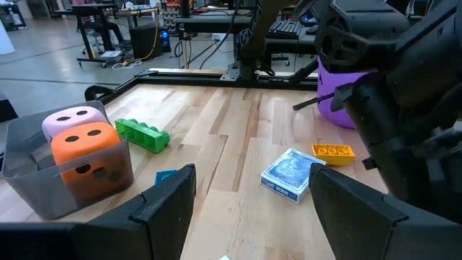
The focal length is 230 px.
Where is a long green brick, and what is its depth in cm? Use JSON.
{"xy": [141, 135], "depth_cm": 43.7}
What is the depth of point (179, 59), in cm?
423.2
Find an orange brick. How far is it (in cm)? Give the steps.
Position in the image: (332, 151)
Endpoints: (312, 154), (354, 154)
Apparent size = 354 - 312 = 42 px
Physical size ≈ 6.6 cm
Depth = focal length × physical size / apparent size = 230 × 6.6 / 42 = 36.1 cm
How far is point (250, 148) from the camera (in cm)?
43.8
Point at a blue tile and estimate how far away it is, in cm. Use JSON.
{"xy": [289, 173], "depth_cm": 34.8}
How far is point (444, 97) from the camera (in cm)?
14.7
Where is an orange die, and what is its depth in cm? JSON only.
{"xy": [86, 147], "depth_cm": 30.1}
